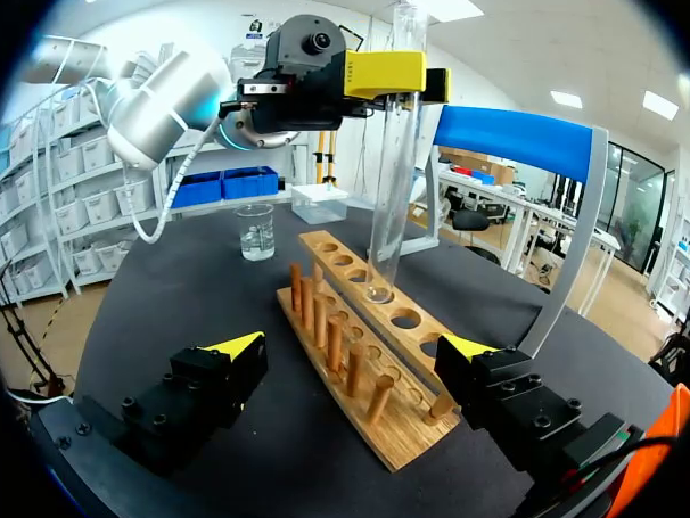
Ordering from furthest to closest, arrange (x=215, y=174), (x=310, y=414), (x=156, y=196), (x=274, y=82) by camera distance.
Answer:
1. (x=215, y=174)
2. (x=156, y=196)
3. (x=310, y=414)
4. (x=274, y=82)

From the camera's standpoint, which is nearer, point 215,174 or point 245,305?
point 245,305

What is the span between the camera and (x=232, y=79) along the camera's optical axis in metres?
1.212

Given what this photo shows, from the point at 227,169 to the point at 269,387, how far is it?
225.3cm

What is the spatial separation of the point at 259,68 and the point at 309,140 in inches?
28.31

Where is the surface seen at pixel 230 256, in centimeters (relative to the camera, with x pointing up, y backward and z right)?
(0.3, -39.4, -20.4)

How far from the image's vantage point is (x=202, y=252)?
40.0 cm

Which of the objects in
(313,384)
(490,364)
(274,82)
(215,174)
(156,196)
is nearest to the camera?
(490,364)

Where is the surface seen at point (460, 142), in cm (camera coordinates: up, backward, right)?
(15.5, -26.7, 15.4)

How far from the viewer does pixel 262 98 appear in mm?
130

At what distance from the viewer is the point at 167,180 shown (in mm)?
1435

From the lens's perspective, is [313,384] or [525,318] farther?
[525,318]

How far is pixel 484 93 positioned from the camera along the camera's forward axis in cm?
299.3

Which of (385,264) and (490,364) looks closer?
(490,364)

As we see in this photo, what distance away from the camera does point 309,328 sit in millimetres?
234

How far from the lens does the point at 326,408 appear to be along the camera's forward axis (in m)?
0.174

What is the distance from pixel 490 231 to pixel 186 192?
3488mm

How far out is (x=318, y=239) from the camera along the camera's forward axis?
10.40 inches

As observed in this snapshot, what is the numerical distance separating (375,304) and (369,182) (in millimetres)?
2761

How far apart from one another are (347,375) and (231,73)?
196.5cm

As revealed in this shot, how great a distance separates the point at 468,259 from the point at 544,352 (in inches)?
9.81

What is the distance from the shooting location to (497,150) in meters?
0.224

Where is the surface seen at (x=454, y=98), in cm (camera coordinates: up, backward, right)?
(244.2, -277.5, 165.8)
